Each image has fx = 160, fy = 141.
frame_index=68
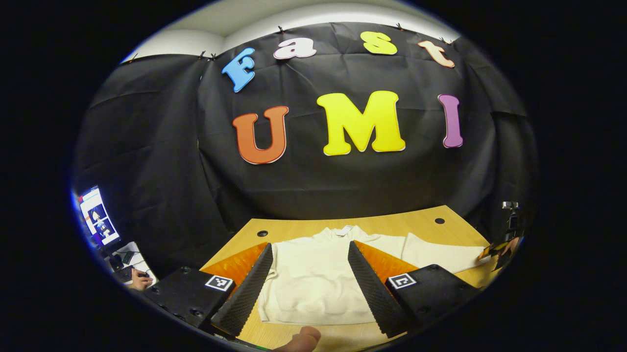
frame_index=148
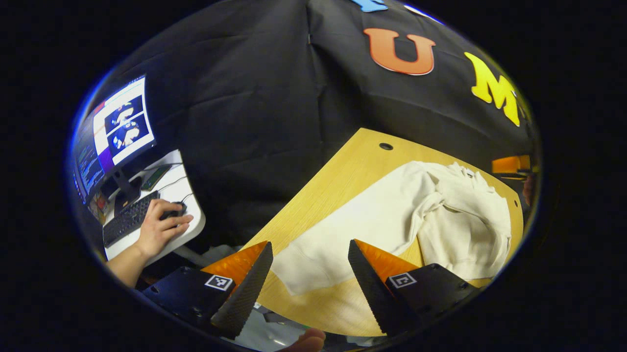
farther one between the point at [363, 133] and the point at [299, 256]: the point at [363, 133]
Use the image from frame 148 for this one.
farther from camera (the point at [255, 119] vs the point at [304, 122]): the point at [304, 122]
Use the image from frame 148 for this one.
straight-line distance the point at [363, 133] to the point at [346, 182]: 34.8 centimeters
